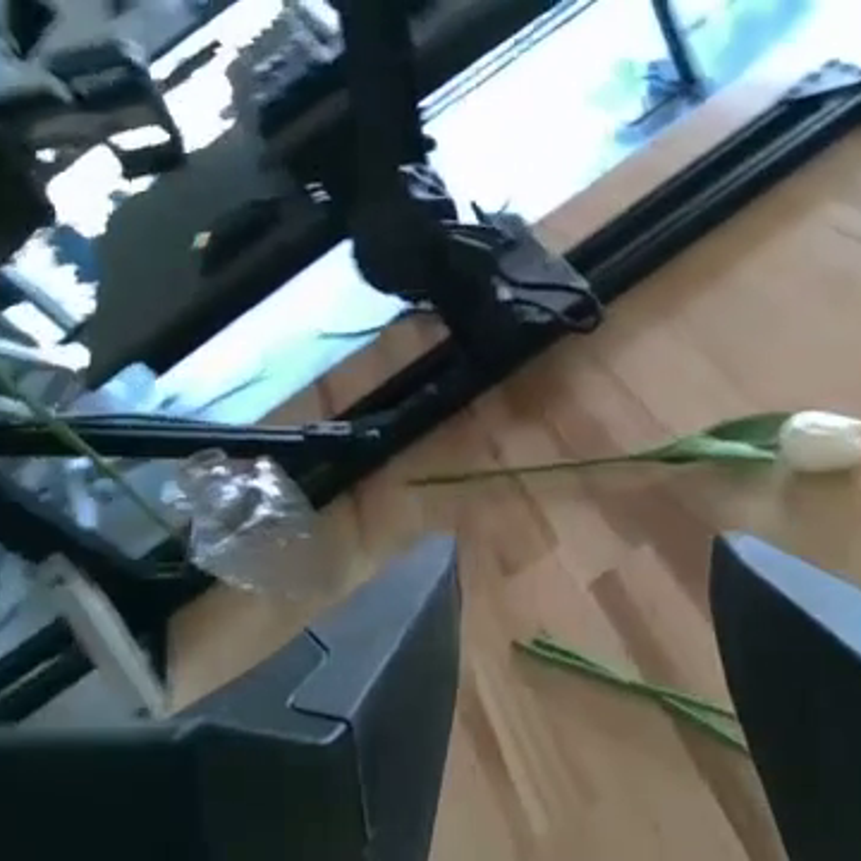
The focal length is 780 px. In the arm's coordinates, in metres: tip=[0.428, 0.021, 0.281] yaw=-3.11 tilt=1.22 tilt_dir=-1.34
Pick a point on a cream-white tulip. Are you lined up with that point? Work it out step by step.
Cream-white tulip: pixel (819, 438)
Spot straight below the gripper: below the picture
Error right in the picture ~ 0.032 m
Error up in the picture ~ 0.242 m
Picture right, in the arm's axes = (cos(yaw), sin(yaw)) = (cos(-3.11), sin(-3.11)) = (-1.000, -0.032)
Picture up, in the arm's axes = (-sin(yaw), cos(yaw)) = (0.032, -1.000)
Move = error right * picture right + error up * picture up = 0.032 * (-1.000, -0.032) + 0.242 * (0.032, -1.000) = (-0.024, -0.243) m
Target = tip + move = (0.428, 0.021) + (-0.024, -0.243) = (0.404, -0.222) m
Length of the move = sqrt((-0.024)**2 + (-0.243)**2) = 0.244 m
Lined up (within 0.02 m)? 0.244 >= 0.02, so no
